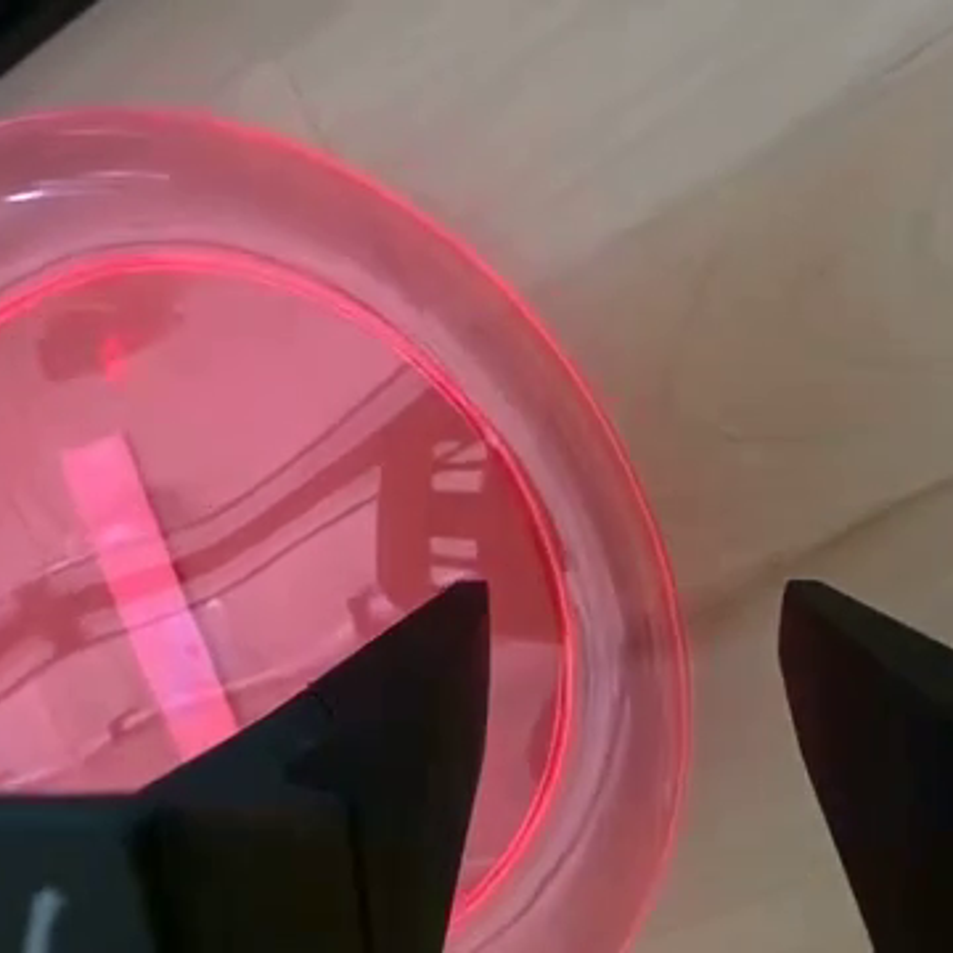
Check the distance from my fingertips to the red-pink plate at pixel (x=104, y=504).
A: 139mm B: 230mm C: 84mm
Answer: C: 84mm
